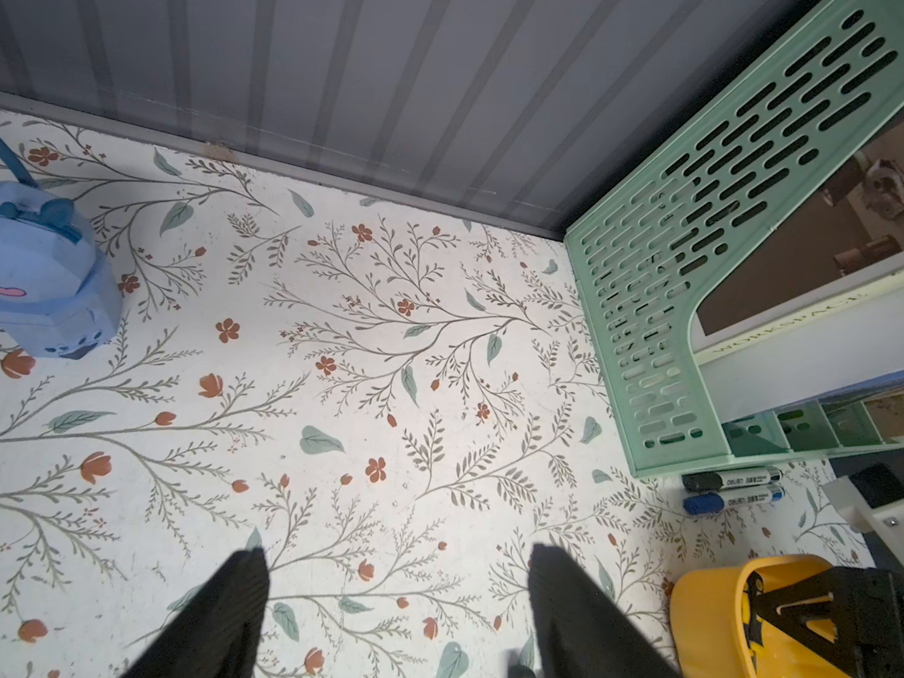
- On which side, left or right, of the fingers is the mint-green slotted plastic book organiser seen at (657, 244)?
- Right
- Find the offset of the blue animal-shaped gadget seen at (27, 262) from the fingertip point, expressed in the gripper frame. Answer in cm.
- 16.0 cm to the left, then 3.3 cm up, then 11.2 cm forward
- distance from camera to the mint-green slotted plastic book organiser (cm)?
- ~36.9 cm
